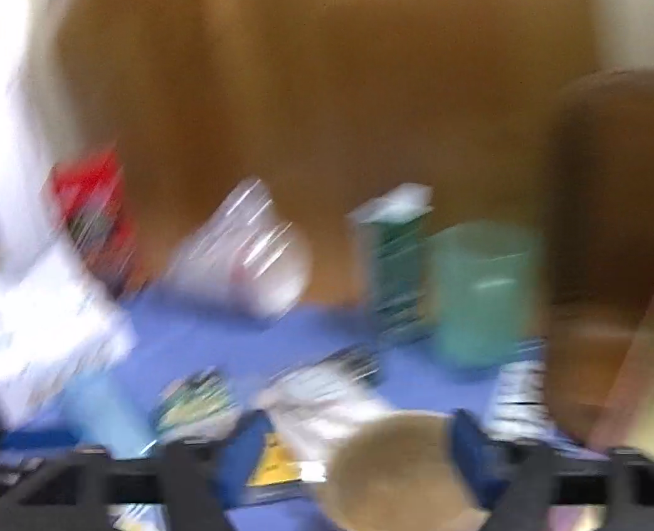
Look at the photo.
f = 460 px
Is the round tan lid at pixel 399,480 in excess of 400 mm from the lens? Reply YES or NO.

NO.

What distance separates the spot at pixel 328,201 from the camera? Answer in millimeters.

493 mm.

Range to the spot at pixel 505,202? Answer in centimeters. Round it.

40 cm.

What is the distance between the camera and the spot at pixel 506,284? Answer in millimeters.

321 mm.

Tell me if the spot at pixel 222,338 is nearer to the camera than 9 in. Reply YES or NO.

NO.

